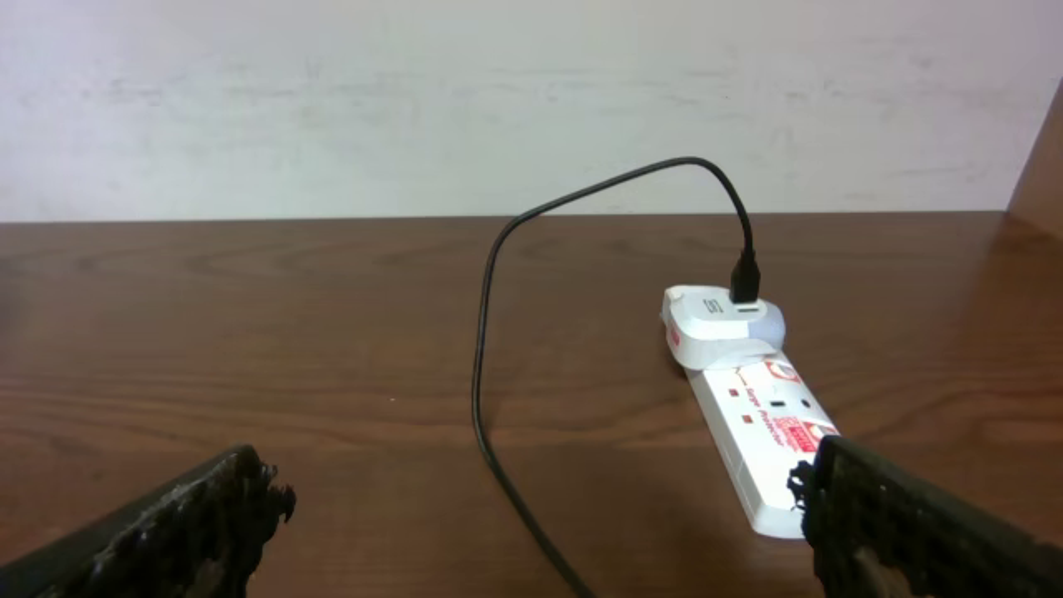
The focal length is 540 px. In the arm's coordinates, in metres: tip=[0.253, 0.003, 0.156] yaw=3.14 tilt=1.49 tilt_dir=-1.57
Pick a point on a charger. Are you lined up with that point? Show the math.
Charger: pixel (718, 329)
Where the gripper would land if lowered straight down: below the picture
Offset right in the picture ≈ 0.116 m
Offset up in the picture ≈ 0.219 m
Picture right, in the arm's axes = (cos(yaw), sin(yaw)) = (cos(3.14), sin(3.14)) = (-1.000, 0.002)
Picture up, in the arm's axes = (-sin(yaw), cos(yaw)) = (-0.002, -1.000)
Move = offset right · picture right + offset up · picture up = 0.116 · (-1.000, 0.002) + 0.219 · (-0.002, -1.000) = (-0.116, -0.219) m
Goal = tip + move = (0.253, 0.003) + (-0.116, -0.219) = (0.137, -0.216) m
Distance to move = √((-0.116)² + (-0.219)²) = 0.248 m
Lined up (within 0.02 m)? 0.248 ≥ 0.02, so no
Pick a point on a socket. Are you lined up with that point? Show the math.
Socket: pixel (756, 422)
Where the gripper would land if lowered straight down: below the picture
Offset right in the picture ≈ 0.123 m
Offset up in the picture ≈ 0.162 m
Picture right, in the arm's axes = (cos(yaw), sin(yaw)) = (cos(3.14), sin(3.14)) = (-1.000, 0.002)
Picture up, in the arm's axes = (-sin(yaw), cos(yaw)) = (-0.002, -1.000)
Move = offset right · picture right + offset up · picture up = 0.123 · (-1.000, 0.002) + 0.162 · (-0.002, -1.000) = (-0.123, -0.162) m
Goal = tip + move = (0.253, 0.003) + (-0.123, -0.162) = (0.130, -0.159) m
Distance to move = √((-0.123)² + (-0.162)²) = 0.203 m
Lined up (within 0.02 m)? 0.203 ≥ 0.02, so no
